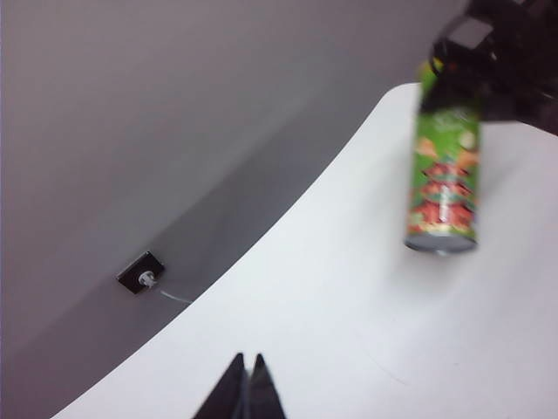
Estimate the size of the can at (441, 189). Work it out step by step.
True size: about 14.1 cm
Endpoints: (440, 253), (444, 107)
Size in pixels = sqrt((444 - 440)^2 + (253 - 107)^2) = 146 px
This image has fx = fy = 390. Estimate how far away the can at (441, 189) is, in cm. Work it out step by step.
Distance = focal length * true size / size in pixels = 390 * 14.1 / 146 = 37.7 cm
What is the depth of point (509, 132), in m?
0.535
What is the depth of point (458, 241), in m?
0.367
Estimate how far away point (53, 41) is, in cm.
52.9
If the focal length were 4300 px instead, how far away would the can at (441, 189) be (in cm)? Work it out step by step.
Distance = focal length * true size / size in pixels = 4300 * 14.1 / 146 = 415.3 cm
